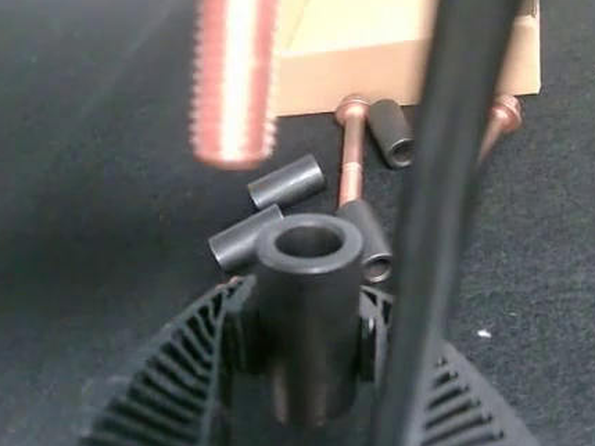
Depth check: which is nearer the camera, the point at (573, 352) or the black sleeve @ (309, 309)?
=> The black sleeve @ (309, 309).
What depth does the camera see the point at (187, 355) at? [mm]
=> 102 mm.
Depth of the point at (591, 304) from the viewer? [mm]
=> 208 mm.
